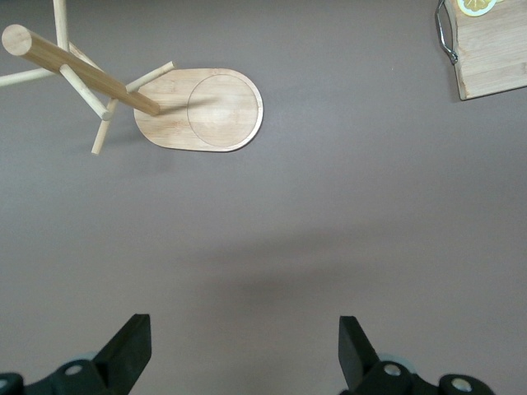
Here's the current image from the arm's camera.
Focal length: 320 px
(1) how much sideways and how much vertical for the gripper to target the rack at 198,109
Solution: left: 0.104 m / up: 0.183 m
(2) From the tips of the fingers, how far forward along the approach axis is the rack at 198,109?
Solution: 0.383 m
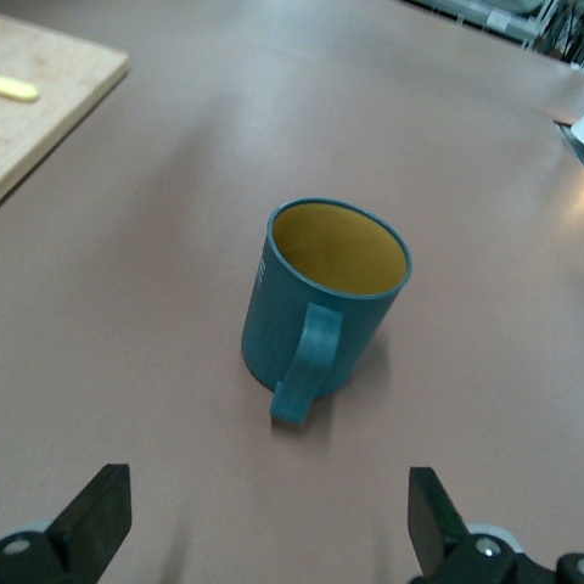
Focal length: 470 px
(3) how much sideways and how much vertical for the gripper to target the cup
Solution: right: 0.021 m / up: 0.053 m
(4) From the tips of the fingers, how far forward along the approach axis is the cup?
Solution: 0.065 m
